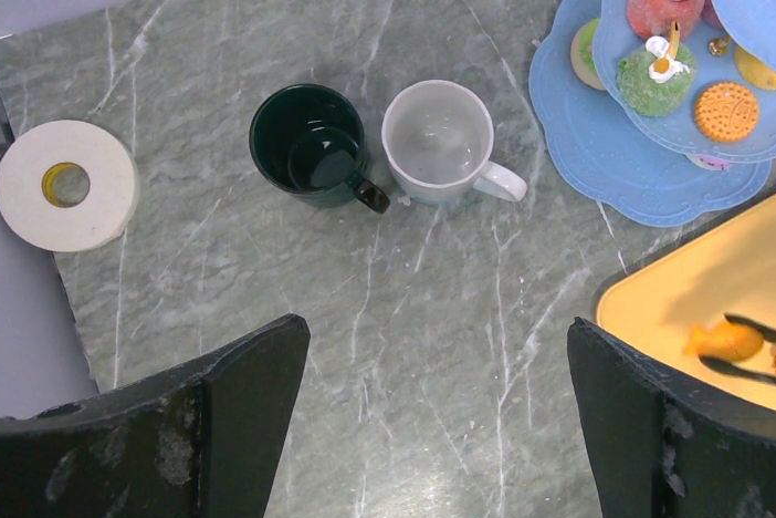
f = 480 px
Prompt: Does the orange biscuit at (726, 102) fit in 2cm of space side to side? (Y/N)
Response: N

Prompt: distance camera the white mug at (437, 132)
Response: Somewhere near 44.2cm.

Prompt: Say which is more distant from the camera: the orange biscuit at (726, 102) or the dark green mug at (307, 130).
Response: The farther one is the dark green mug.

